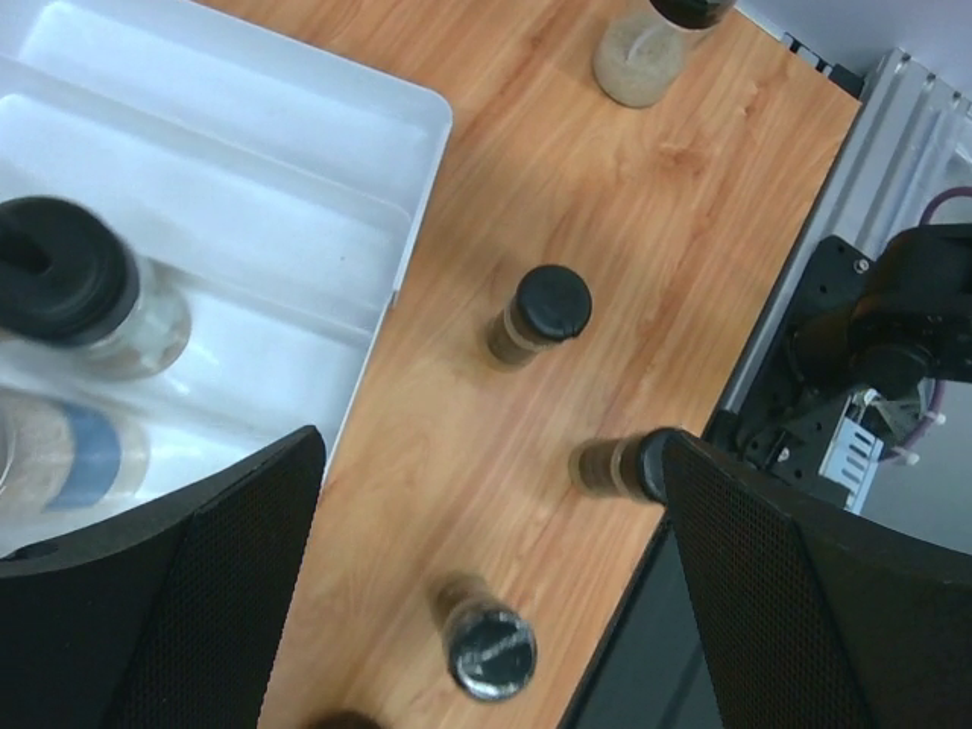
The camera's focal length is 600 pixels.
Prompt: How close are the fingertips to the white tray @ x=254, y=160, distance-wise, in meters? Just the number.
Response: 0.320

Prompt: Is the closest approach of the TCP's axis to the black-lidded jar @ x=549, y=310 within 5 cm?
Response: No

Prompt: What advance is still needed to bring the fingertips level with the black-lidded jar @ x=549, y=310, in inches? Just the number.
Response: 5.4

